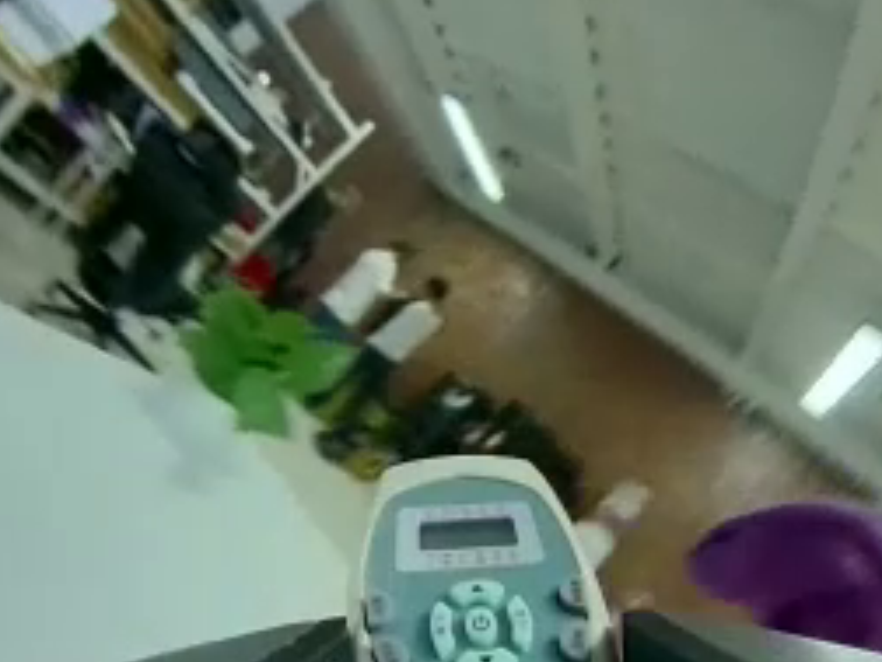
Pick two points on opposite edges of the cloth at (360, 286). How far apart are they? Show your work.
Physical size ≈ 68.1 cm
Edges: (333, 317), (390, 254)
Size in pixels = sqrt((390 - 333)^2 + (317 - 254)^2) = 85 px
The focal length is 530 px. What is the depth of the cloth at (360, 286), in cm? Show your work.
Depth = focal length * physical size / size in pixels = 530 * 68.1 / 85 = 424.6 cm
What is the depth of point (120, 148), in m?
2.453
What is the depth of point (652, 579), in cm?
371.7
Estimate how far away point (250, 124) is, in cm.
349.0
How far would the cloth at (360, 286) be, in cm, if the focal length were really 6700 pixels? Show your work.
Depth = focal length * physical size / size in pixels = 6700 * 68.1 / 85 = 5367.9 cm
